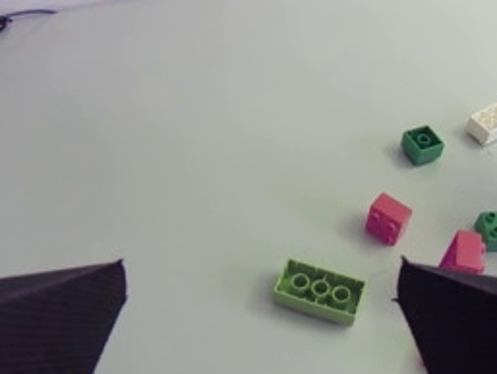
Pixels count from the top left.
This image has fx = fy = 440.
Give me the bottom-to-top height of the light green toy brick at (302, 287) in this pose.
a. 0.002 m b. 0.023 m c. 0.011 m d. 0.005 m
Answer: b.
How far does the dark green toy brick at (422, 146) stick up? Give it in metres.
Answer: 0.023 m
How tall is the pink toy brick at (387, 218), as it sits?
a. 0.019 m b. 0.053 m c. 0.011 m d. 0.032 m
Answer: d.
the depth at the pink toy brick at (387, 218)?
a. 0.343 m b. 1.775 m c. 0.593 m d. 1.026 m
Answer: a.
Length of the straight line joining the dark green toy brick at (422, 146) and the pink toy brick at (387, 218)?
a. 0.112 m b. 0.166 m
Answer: a.
